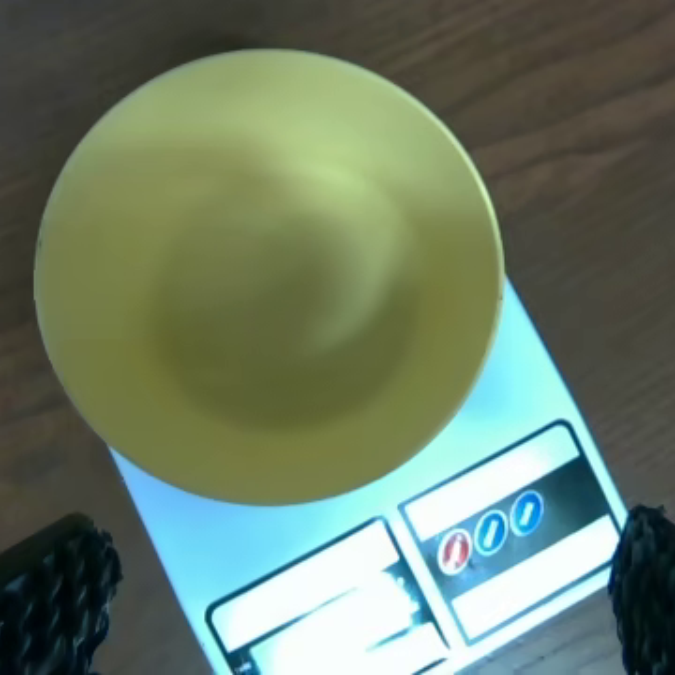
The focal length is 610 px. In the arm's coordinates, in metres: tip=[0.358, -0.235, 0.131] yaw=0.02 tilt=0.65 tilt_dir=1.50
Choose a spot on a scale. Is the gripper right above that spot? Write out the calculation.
Scale: pixel (514, 544)
Where the gripper would land: (341, 499)
Error right in the image ≈ 0.061 m
Error up in the image ≈ -0.015 m
Image right, in the arm's axes = (cos(yaw), sin(yaw)) = (cos(0.02), sin(0.02)) = (1.000, 0.020)
Image up, in the arm's axes = (-sin(yaw), cos(yaw)) = (-0.020, 1.000)
Move = error right × image right + error up × image up = 0.061 × (1.000, 0.020) + (-0.015) × (-0.020, 1.000) = (0.061, -0.014) m
New position = tip + move = (0.358, -0.235) + (0.061, -0.014) = (0.419, -0.249) m
Distance to move = √(0.061² + (-0.014)²) = 0.063 m
Lined up (within 0.02 m)? 0.063 ≥ 0.02, so no
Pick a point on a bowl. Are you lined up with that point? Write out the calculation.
Bowl: pixel (267, 299)
Where the gripper would land: (341, 499)
Error right in the image ≈ -0.026 m
Error up in the image ≈ 0.064 m
Image right, in the arm's axes = (cos(yaw), sin(yaw)) = (cos(0.02), sin(0.02)) = (1.000, 0.020)
Image up, in the arm's axes = (-sin(yaw), cos(yaw)) = (-0.020, 1.000)
Move = error right × image right + error up × image up = -0.026 × (1.000, 0.020) + 0.064 × (-0.020, 1.000) = (-0.027, 0.063) m
New position = tip + move = (0.358, -0.235) + (-0.027, 0.063) = (0.331, -0.172) m
Distance to move = √((-0.027)² + 0.063²) = 0.069 m
Lined up (within 0.02 m)? 0.069 ≥ 0.02, so no
